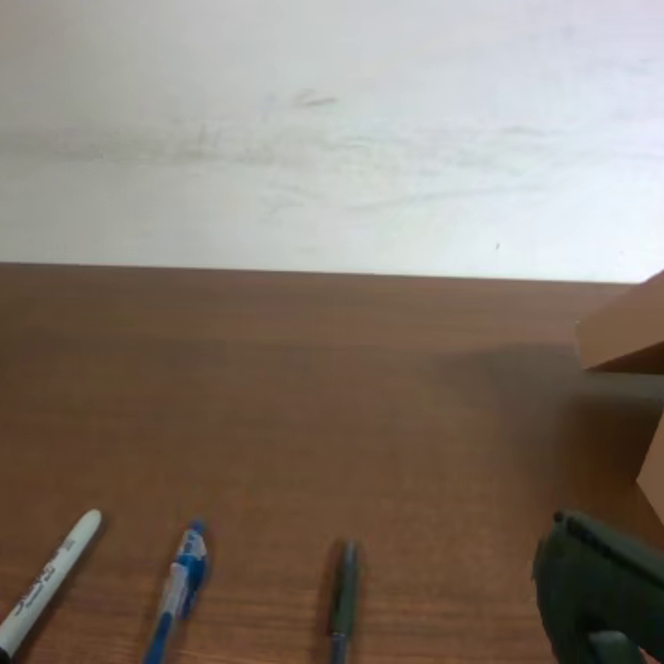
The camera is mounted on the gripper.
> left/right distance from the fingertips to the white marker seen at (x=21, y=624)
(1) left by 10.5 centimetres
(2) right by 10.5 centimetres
1
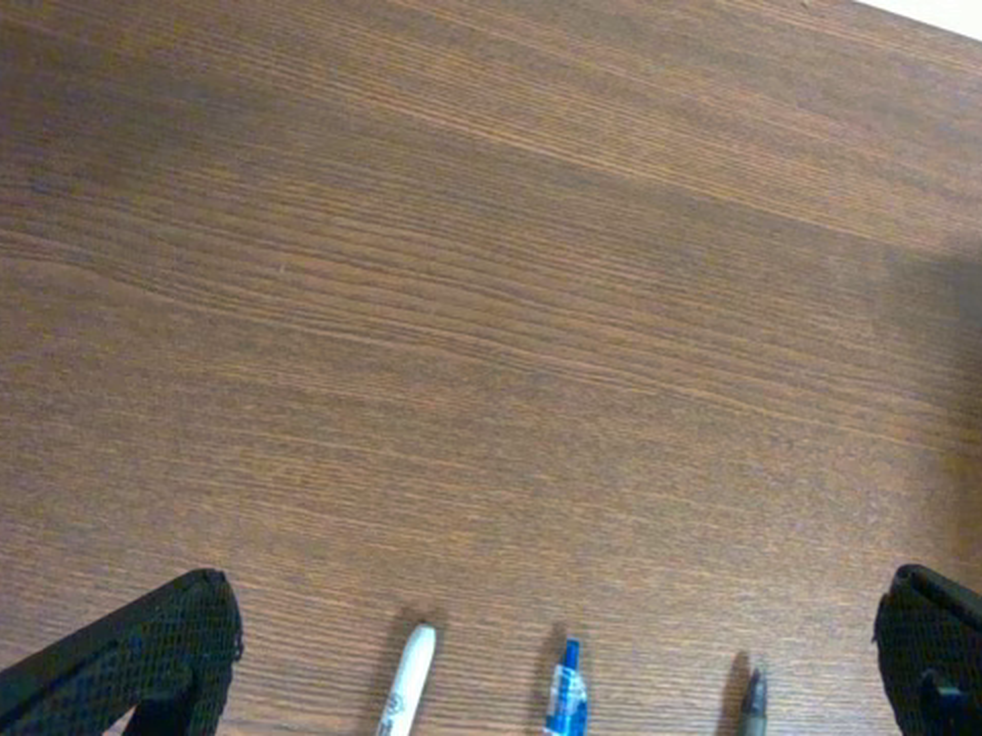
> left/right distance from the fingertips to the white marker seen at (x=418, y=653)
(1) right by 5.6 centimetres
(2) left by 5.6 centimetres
2
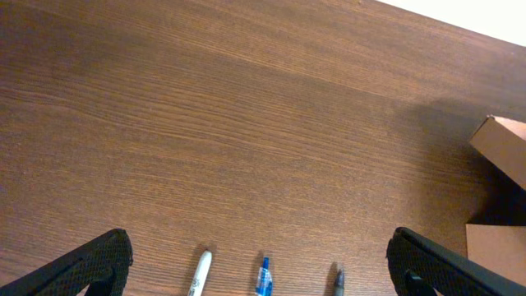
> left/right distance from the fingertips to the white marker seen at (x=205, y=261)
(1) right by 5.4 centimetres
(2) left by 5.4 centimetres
2
